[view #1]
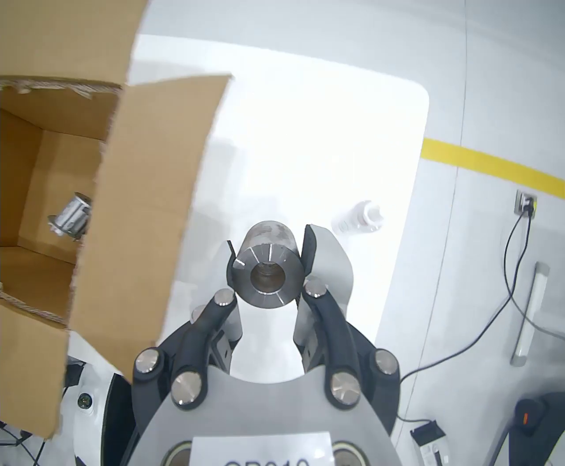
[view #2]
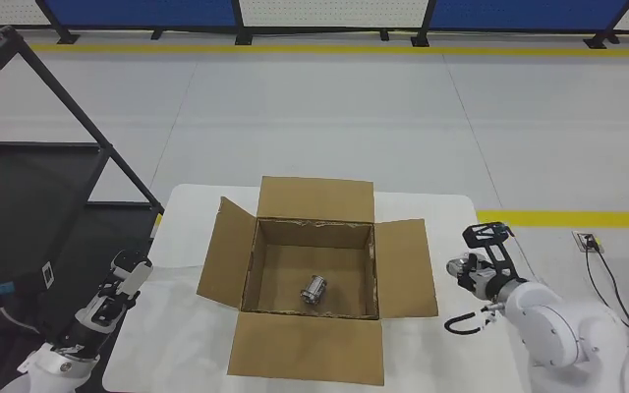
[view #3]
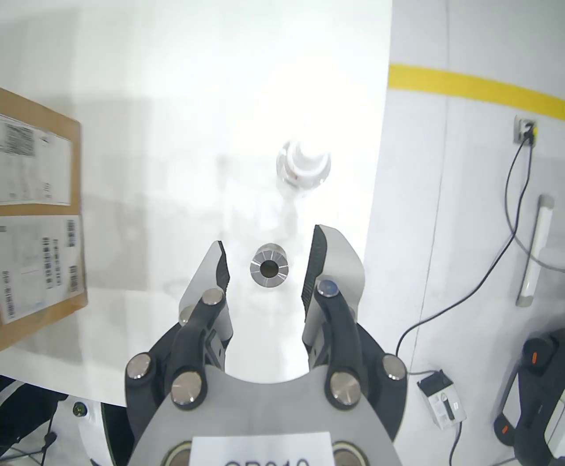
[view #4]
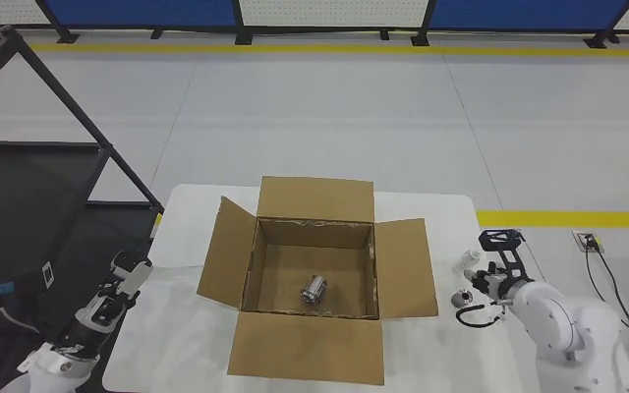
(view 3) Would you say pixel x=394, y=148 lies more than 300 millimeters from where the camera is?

Yep.

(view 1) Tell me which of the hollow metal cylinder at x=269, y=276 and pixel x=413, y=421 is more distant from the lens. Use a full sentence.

Comparing how far the hollow metal cylinder at x=269, y=276 and pixel x=413, y=421 are from the camera, the farther is pixel x=413, y=421.

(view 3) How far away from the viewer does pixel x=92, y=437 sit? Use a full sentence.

Pixel x=92, y=437 lies at roughly 593 millimeters from the camera.

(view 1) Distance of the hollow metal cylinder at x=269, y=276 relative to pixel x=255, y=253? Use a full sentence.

The direct distance between pixel x=255, y=253 and the hollow metal cylinder at x=269, y=276 works out to 15 millimeters.

